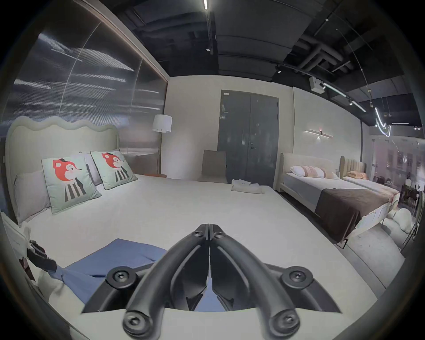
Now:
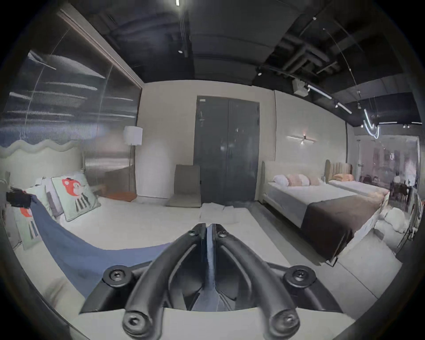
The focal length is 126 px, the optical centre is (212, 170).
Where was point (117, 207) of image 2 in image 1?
[155, 181]
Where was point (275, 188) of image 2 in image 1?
[292, 177]
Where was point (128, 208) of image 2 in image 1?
[165, 182]
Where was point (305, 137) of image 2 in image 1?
[321, 133]
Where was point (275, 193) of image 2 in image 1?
[292, 182]
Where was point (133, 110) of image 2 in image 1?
[159, 103]
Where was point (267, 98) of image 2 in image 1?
[286, 94]
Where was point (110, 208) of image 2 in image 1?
[146, 182]
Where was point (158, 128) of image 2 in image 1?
[185, 119]
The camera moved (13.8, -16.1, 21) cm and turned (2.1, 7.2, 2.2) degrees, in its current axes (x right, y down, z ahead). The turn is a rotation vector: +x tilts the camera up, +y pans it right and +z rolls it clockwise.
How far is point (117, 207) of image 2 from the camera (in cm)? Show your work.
In image 1: (155, 181)
Lens distortion: too large to triangulate
Estimated depth ~ 92.4 cm
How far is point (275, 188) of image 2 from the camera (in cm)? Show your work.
In image 1: (292, 177)
Lens distortion: too large to triangulate
Estimated depth ~ 219.6 cm
